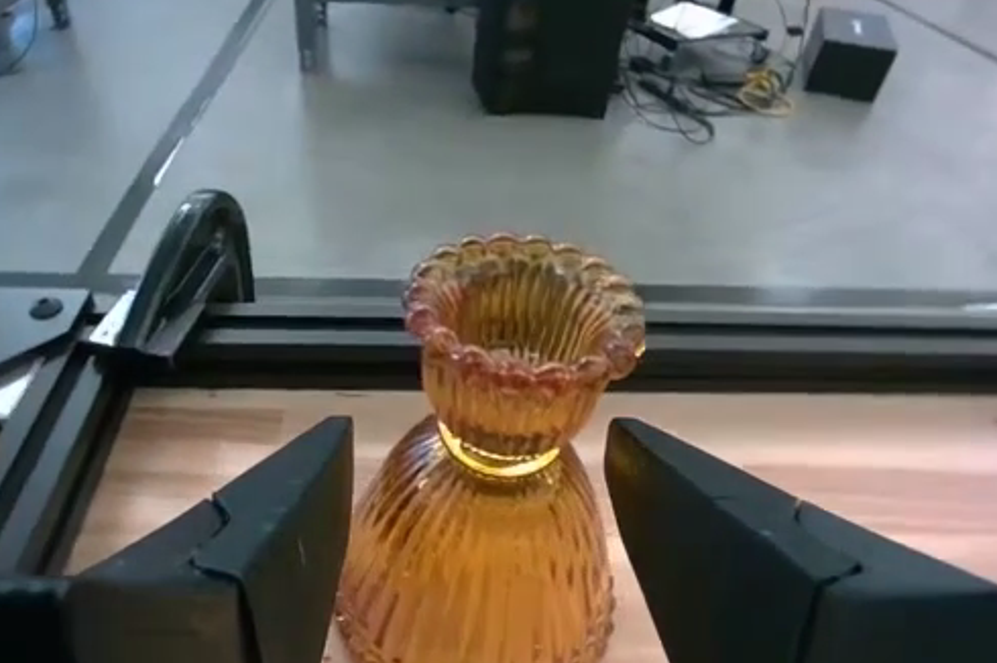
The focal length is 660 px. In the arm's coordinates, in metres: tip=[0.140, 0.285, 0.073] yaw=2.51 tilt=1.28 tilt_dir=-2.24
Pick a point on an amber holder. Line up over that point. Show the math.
Amber holder: at (499, 466)
Spot straight below the gripper: (478, 466)
Offset right in the image ≈ 0.004 m
Offset up in the image ≈ -0.001 m
Image right, in the arm's axes = (cos(yaw), sin(yaw)) = (cos(2.51), sin(2.51)) = (-0.807, 0.590)
Image up, in the arm's axes = (-sin(yaw), cos(yaw)) = (-0.590, -0.807)
Move = offset right × image right + offset up × image up = 0.004 × (-0.807, 0.590) + (-0.001) × (-0.590, -0.807) = (-0.003, 0.003) m
Goal = tip + move = (0.140, 0.285) + (-0.003, 0.003) = (0.137, 0.288) m
Distance to move = √((-0.003)² + 0.003²) = 0.004 m
Lined up to begin with (within 0.02 m)? 0.004 < 0.02, so yes
